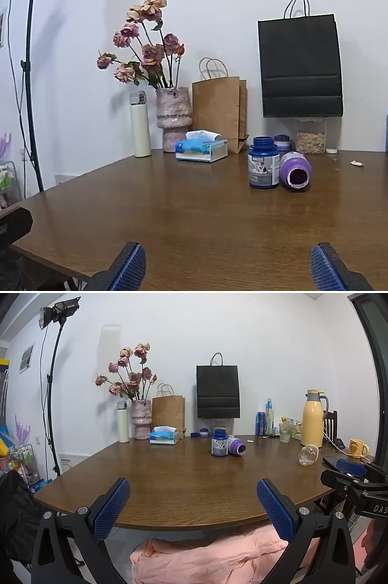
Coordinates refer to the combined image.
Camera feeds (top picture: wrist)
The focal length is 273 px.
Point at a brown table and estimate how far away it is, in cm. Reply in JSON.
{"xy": [232, 225], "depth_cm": 36.0}
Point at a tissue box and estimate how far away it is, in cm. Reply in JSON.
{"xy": [201, 146], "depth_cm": 76.1}
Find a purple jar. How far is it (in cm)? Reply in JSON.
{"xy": [296, 171], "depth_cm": 48.2}
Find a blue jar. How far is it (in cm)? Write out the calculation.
Position in the image: (264, 167)
Edge pixels: (247, 162), (279, 162)
Size in the image = 279 - 247 = 32 px
Physical size ~ 6.0 cm
Depth = focal length * physical size / size in the image = 273 * 6.0 / 32 = 51.2 cm
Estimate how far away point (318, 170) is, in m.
0.622
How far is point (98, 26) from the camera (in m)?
1.000
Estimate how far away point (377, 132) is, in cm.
82.0
